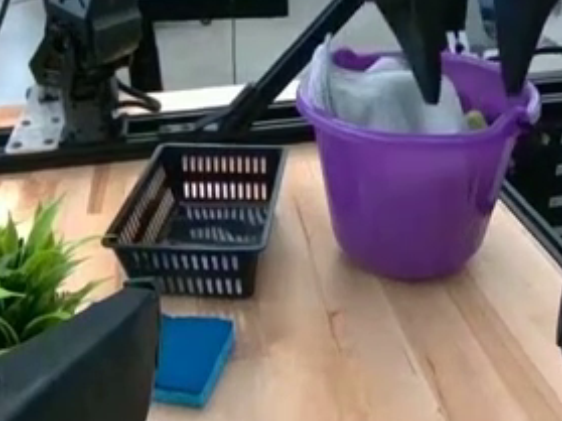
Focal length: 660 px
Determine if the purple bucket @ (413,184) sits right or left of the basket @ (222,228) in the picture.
Right.
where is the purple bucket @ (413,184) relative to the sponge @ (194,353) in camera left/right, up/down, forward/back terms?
139 mm right, 105 mm up, 22 mm forward.
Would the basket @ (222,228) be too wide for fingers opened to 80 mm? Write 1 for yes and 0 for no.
1
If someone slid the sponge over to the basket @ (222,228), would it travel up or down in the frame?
Up.
